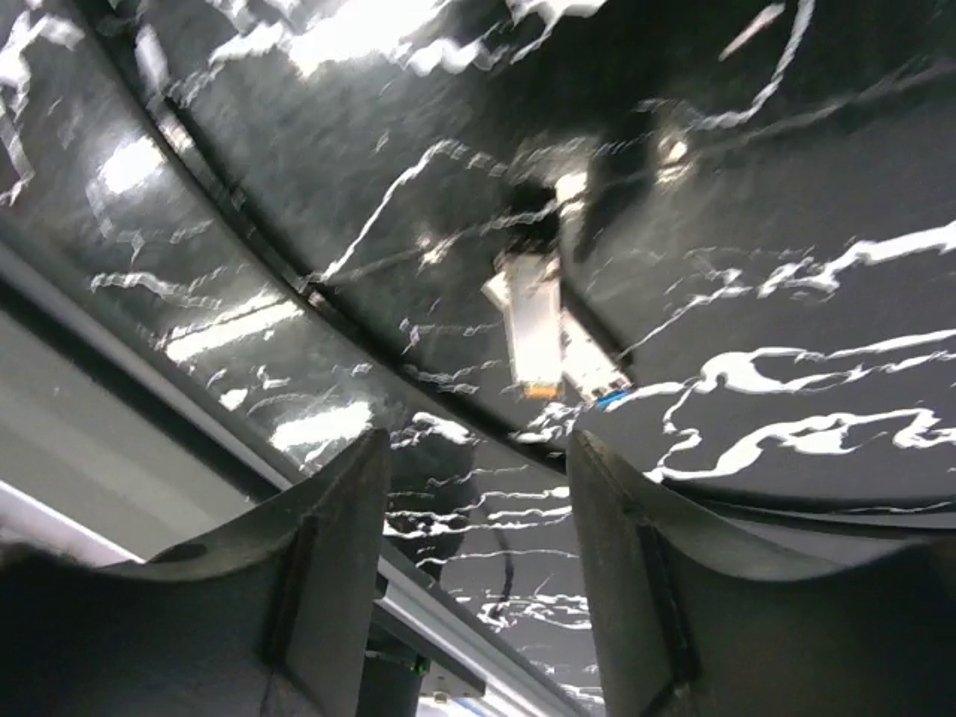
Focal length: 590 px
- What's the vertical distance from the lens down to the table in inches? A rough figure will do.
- The camera is at 5 inches.
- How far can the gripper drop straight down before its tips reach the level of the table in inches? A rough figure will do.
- The drop is 2 inches.
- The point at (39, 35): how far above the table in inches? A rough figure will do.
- Its height is 0 inches.
